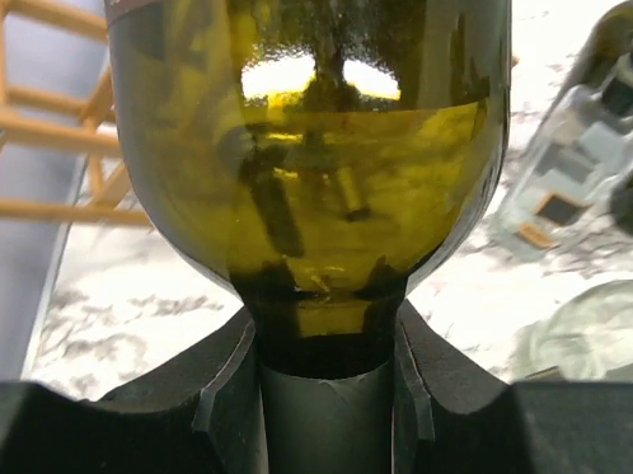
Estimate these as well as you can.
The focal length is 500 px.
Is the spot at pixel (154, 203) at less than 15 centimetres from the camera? yep
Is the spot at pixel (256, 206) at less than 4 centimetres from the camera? nope
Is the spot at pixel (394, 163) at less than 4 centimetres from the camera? nope
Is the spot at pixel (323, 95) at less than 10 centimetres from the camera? yep
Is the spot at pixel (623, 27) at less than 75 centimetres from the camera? yep
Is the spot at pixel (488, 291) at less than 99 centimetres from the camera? yep
